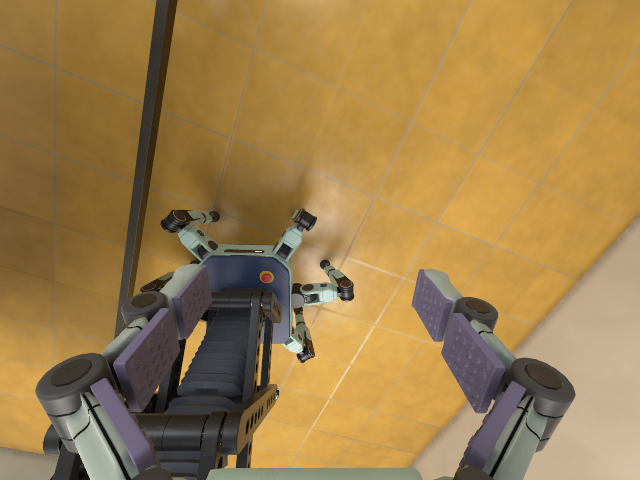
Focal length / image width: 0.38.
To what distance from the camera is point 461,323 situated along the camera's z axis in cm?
9.8

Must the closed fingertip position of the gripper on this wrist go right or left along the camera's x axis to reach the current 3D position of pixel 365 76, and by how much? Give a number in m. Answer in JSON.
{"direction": "right", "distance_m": 0.161}

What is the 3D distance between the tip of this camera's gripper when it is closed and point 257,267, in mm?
765

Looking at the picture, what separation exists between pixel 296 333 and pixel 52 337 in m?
1.303

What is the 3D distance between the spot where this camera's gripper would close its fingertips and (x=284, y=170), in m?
0.955

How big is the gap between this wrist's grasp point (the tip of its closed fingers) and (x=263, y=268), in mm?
762

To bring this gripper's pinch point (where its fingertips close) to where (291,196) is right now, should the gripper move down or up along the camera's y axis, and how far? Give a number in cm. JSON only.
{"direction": "up", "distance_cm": 20.1}

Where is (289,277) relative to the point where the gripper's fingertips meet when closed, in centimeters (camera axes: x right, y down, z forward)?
(-10.0, 10.4, 75.7)

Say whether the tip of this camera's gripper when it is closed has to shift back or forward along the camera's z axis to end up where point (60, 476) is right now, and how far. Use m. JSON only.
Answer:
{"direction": "forward", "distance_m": 0.204}

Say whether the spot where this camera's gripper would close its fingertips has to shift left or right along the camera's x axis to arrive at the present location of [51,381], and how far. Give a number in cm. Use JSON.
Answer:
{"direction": "left", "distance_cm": 6.7}

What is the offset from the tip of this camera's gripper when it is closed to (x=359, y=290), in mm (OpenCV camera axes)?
(193, 219, 1129)

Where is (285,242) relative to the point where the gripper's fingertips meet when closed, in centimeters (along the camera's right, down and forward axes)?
(-11.1, -1.5, 73.7)

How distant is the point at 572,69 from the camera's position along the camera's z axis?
36.13 inches

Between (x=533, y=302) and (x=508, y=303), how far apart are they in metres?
0.125

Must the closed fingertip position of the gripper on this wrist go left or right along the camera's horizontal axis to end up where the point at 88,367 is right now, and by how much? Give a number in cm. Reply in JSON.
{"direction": "left", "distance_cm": 6.1}

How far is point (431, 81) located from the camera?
92.4cm

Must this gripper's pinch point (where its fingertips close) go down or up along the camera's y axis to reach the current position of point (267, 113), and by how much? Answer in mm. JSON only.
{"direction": "up", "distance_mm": 481}

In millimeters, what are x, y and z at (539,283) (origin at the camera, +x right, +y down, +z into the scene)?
(1057, 209, 1271)

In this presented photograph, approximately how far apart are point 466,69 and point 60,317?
2065 mm

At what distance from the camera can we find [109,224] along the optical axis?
3.645ft
